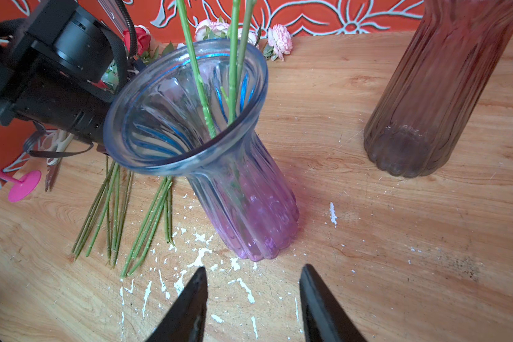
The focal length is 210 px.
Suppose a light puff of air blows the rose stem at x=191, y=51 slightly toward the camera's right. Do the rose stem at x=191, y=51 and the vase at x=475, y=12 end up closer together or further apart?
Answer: Closer together.
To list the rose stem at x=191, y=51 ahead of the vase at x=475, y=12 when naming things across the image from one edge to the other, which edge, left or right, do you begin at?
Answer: Left.
